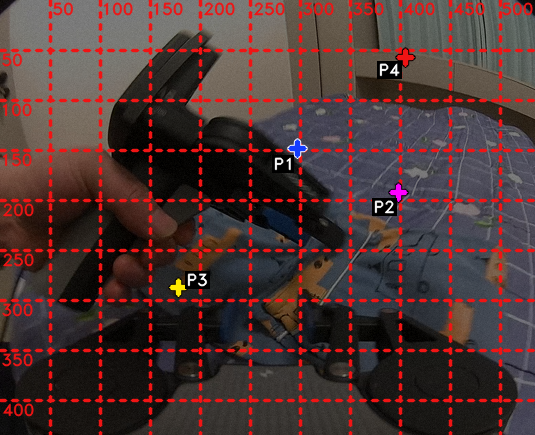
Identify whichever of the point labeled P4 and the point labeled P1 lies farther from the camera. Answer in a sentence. The point labeled P4 is farther.
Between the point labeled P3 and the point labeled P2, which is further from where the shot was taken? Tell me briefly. Probably the point labeled P2.
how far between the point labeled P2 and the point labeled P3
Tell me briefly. ~12.5 in
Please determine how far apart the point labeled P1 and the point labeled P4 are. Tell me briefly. roughly 54.7 in
